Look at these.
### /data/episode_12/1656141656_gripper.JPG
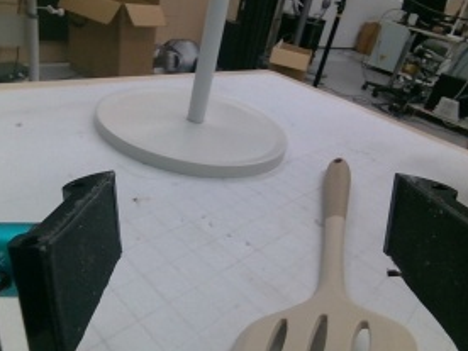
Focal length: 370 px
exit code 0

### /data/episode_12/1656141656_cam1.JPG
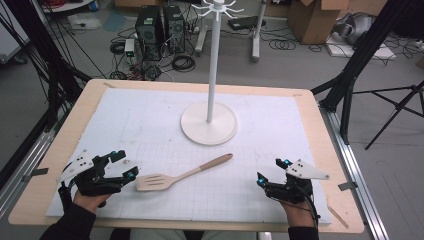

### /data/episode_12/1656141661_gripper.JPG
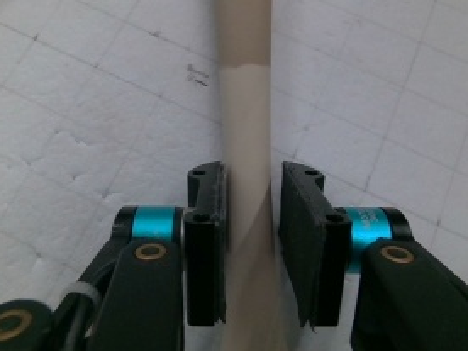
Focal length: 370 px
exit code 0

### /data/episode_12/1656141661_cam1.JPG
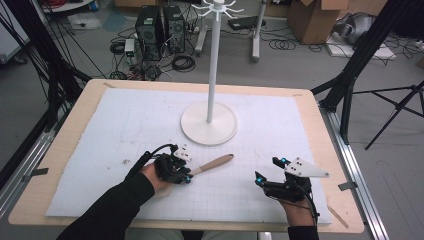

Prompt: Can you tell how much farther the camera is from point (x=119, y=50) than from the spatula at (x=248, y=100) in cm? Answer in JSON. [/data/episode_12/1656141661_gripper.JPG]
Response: {"estimate_cm": 2.0}

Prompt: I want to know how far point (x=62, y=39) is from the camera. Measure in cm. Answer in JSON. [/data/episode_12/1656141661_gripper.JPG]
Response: {"estimate_cm": 11.9}

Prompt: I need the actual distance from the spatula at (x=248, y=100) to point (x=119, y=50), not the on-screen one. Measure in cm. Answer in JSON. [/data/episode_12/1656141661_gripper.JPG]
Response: {"estimate_cm": 5.1}

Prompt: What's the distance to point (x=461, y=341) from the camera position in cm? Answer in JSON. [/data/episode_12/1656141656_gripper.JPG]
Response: {"estimate_cm": 7.4}

